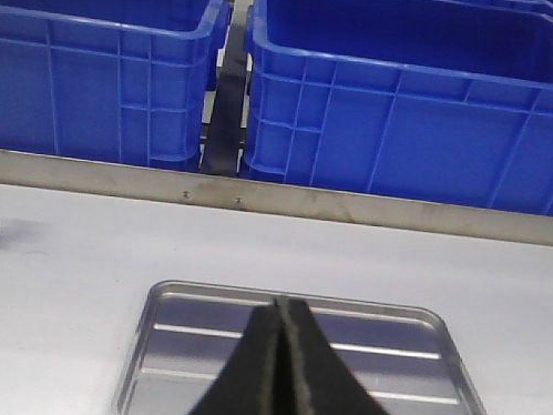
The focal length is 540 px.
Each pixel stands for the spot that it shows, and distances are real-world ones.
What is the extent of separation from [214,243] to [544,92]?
0.35 m

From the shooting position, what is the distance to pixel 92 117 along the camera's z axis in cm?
54.6

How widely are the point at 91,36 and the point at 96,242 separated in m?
0.19

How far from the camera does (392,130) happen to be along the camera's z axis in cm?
55.7

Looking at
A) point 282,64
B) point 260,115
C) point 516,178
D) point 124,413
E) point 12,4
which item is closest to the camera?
point 124,413

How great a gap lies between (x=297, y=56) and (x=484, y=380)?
31.6cm

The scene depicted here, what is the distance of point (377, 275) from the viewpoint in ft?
1.68

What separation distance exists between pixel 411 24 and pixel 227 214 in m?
0.43

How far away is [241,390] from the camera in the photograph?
0.265 feet

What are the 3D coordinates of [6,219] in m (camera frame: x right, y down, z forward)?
(-0.251, 0.011, 0.507)

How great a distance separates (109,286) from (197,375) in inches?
4.79

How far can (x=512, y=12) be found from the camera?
0.79m

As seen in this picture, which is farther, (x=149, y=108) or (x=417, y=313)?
(x=149, y=108)

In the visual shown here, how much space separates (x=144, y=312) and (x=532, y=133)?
41.7 cm

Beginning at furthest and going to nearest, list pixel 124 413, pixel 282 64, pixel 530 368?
pixel 282 64
pixel 530 368
pixel 124 413

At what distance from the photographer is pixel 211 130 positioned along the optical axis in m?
0.67

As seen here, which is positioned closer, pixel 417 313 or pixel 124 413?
pixel 124 413

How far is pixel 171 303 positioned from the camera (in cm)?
42.8

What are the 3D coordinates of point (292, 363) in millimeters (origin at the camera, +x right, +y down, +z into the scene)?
(2, 25, 89)

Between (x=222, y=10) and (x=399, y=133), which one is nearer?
(x=399, y=133)

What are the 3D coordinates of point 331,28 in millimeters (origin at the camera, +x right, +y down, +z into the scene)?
(81, -263, 799)

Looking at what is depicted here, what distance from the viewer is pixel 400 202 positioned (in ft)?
1.95

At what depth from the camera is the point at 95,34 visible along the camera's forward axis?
49.7 centimetres
